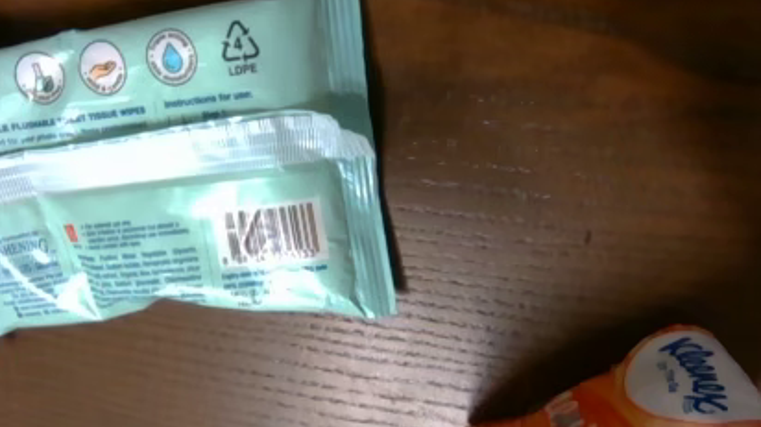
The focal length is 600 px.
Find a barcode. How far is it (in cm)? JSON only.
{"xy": [268, 235], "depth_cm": 15.3}
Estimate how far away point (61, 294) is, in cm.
17.3
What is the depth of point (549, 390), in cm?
16.4
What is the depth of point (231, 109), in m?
0.144
